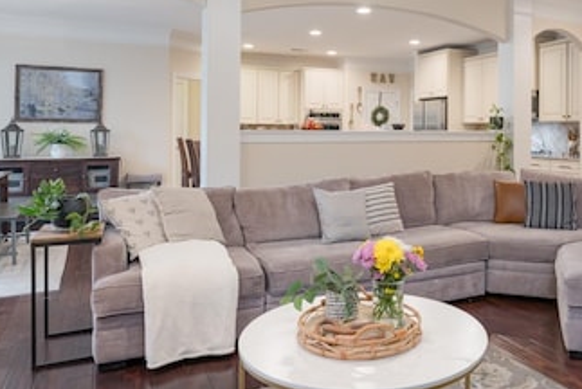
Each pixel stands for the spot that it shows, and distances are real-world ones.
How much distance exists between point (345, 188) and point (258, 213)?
706mm

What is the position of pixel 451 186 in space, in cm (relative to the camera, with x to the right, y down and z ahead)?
(141, -7, 440)

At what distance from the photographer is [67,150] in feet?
25.0

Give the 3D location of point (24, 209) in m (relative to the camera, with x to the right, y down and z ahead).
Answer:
(-1.42, 0.06, 3.28)

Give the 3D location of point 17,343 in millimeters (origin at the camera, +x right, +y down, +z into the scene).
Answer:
(-1535, 837, 3548)

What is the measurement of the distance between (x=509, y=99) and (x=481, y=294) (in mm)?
2308

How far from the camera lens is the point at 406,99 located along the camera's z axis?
10069 mm

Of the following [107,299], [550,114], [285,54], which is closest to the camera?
[107,299]

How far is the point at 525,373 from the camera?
262 centimetres

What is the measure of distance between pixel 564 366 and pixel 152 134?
6.71 metres

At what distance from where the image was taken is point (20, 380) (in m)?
3.04

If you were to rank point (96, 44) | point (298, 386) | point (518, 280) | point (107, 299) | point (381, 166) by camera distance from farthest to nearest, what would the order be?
point (96, 44), point (381, 166), point (518, 280), point (107, 299), point (298, 386)

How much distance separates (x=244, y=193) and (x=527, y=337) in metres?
2.14

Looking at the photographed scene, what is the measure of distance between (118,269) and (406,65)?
8056 millimetres

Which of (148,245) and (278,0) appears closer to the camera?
(148,245)

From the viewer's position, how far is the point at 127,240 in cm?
336

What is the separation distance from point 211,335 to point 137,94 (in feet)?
18.7

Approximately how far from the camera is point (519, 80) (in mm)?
4994

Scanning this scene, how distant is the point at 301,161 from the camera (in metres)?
4.59

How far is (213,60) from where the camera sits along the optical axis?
4084mm

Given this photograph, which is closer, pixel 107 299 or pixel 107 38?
pixel 107 299

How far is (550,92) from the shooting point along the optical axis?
6.24 metres

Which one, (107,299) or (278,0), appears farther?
(278,0)
